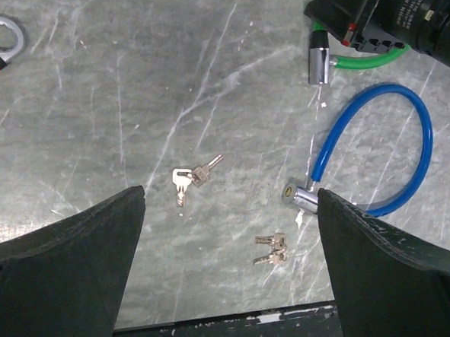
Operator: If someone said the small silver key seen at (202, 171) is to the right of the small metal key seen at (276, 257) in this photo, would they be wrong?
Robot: Yes.
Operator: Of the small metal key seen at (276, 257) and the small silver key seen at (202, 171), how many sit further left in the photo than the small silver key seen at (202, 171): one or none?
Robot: None.
